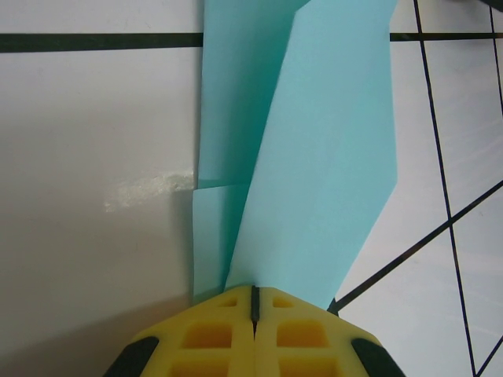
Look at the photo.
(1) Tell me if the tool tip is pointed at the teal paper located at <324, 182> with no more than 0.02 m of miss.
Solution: no
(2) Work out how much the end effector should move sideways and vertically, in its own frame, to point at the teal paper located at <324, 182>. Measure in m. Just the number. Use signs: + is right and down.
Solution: [0.024, -0.028]
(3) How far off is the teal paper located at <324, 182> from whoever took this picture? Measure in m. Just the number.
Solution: 0.106
